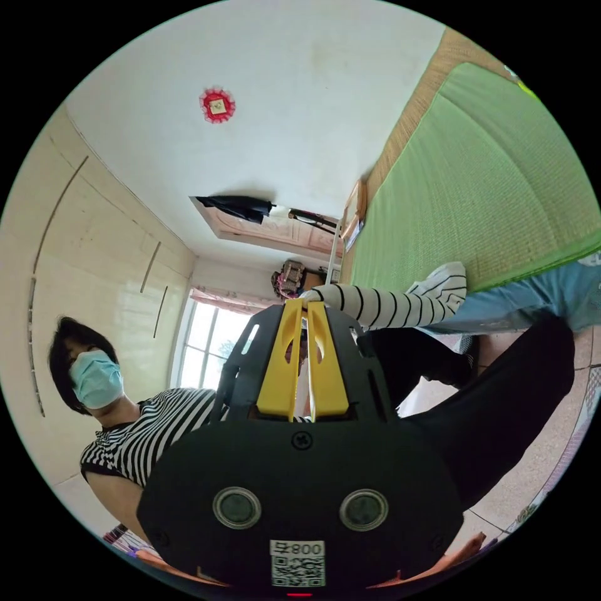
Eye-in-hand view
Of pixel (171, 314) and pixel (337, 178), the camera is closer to pixel (337, 178).
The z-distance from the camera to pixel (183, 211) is 174 cm.
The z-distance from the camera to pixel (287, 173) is 111 cm.
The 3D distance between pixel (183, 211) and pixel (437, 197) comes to 252 cm.
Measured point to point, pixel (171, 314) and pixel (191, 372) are 137 cm apart.
